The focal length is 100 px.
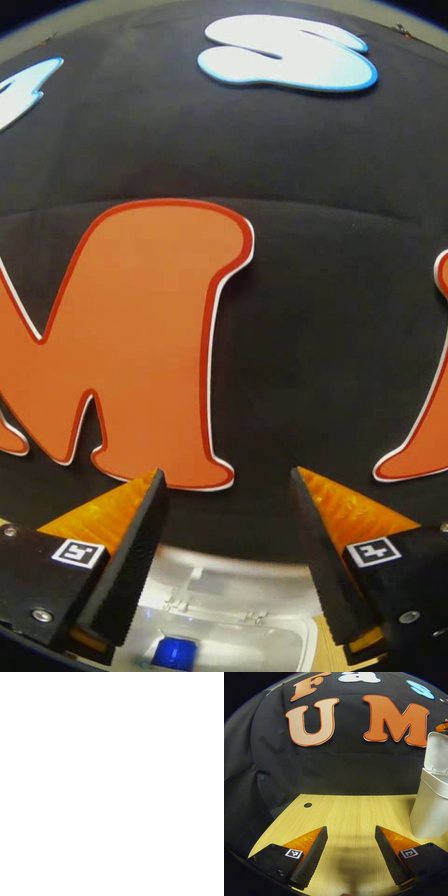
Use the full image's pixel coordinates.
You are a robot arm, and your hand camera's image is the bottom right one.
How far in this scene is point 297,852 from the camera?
0.066m

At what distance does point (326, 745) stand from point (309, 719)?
192 mm

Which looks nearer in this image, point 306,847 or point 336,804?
point 306,847

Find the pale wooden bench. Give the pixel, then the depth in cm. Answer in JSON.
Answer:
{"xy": [345, 815], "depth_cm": 43.6}

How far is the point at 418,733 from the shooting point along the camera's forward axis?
0.996 ft

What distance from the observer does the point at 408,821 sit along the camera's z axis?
1.065 feet

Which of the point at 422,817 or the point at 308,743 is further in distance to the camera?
the point at 308,743

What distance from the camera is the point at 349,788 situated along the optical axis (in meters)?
0.562

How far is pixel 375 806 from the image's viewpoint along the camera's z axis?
47.5 centimetres

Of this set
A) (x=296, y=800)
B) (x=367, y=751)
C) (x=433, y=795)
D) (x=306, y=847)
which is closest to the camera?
(x=306, y=847)

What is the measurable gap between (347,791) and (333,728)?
395 millimetres

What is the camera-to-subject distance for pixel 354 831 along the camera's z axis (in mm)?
338

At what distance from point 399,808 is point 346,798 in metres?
0.307

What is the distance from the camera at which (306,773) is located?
55.9 cm

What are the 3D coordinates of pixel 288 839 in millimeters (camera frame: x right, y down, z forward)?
(-197, 243, 305)

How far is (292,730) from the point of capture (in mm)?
429

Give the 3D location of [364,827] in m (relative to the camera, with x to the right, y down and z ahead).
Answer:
(0.108, 0.198, 0.350)

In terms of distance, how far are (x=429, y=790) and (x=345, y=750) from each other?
397mm

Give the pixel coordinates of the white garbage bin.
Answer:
[439, 808]
